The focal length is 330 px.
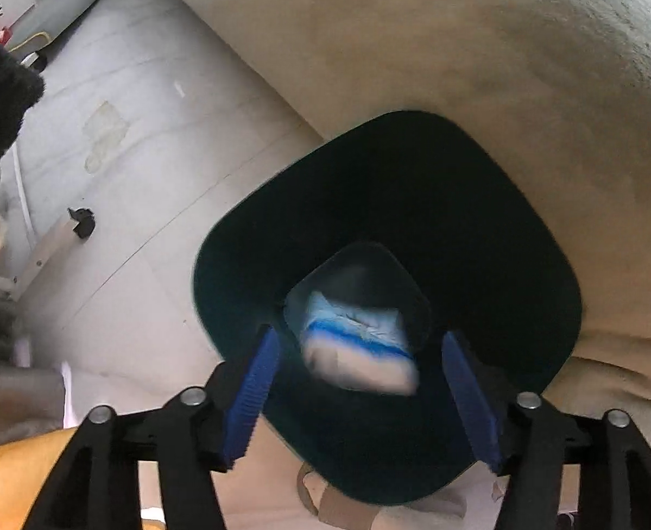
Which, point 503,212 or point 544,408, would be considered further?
point 503,212

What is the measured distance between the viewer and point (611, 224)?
14.3cm

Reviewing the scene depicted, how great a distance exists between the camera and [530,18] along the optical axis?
0.113 meters

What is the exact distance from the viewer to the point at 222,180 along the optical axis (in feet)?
1.656

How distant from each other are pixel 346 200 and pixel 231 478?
447 mm

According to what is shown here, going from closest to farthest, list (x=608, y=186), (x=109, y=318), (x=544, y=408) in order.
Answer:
(x=544, y=408)
(x=608, y=186)
(x=109, y=318)

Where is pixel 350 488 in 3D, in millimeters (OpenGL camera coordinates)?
(12, -139, -173)

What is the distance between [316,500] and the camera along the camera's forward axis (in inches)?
16.14

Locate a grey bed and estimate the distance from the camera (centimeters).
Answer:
(523, 104), 15.2 centimeters

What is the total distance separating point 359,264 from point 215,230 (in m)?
0.295

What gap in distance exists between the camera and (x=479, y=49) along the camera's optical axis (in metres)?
0.150

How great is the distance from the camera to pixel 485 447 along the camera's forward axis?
0.067m

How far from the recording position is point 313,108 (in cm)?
38.0

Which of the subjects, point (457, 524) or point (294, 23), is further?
point (457, 524)

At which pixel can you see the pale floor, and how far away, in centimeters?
(143, 116), 53.1 centimeters

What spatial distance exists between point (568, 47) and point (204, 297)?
9.79 inches

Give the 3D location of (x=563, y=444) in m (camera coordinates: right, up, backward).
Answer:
(0.052, -0.042, -0.053)

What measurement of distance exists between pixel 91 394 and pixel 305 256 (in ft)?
1.491

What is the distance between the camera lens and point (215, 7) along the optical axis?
0.396 m

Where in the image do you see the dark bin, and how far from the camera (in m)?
[388,235], 0.433 m
